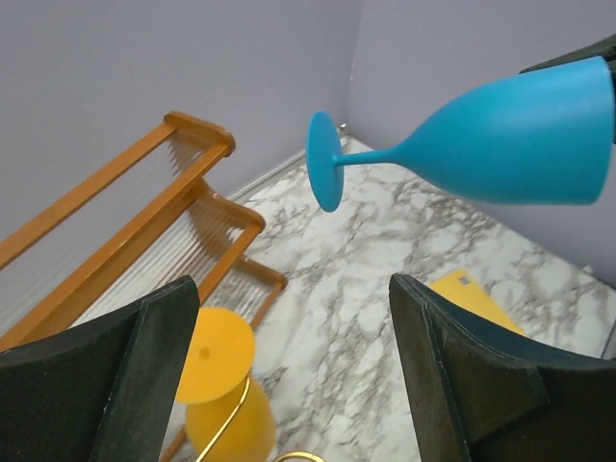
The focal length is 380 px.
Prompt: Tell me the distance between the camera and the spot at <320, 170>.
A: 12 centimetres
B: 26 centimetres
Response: B: 26 centimetres

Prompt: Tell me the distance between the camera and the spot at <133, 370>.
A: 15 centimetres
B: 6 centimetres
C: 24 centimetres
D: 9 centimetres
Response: D: 9 centimetres

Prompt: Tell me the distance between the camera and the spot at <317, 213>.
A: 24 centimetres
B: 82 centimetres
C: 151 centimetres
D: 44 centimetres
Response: B: 82 centimetres

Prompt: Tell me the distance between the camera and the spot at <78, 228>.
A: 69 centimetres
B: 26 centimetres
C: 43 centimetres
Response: C: 43 centimetres

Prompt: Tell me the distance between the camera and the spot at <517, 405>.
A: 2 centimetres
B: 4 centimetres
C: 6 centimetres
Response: C: 6 centimetres

